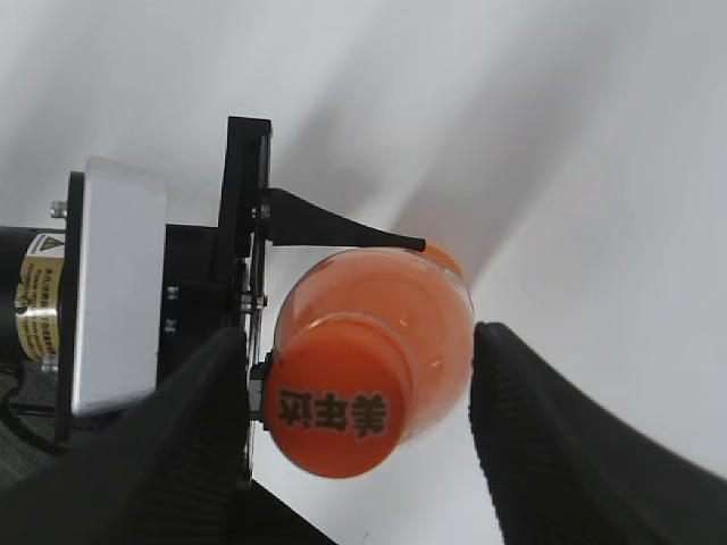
Suppose I flip the picture like a mirror. Where does the bottle at (372, 366) land relative to the label at (36, 295): right or left?
[A] left
[B] right
=> [A]
A hand sweeping in sideways from the left side of the frame would come level with which one first, the label at (36, 295) or the bottle at (372, 366)?
[A] the label
[B] the bottle
=> [A]
Does a band rising from the image's bottom edge touch the orange cap at (339, 388) before it touches the label at (36, 295)?
[A] no
[B] yes
=> [B]
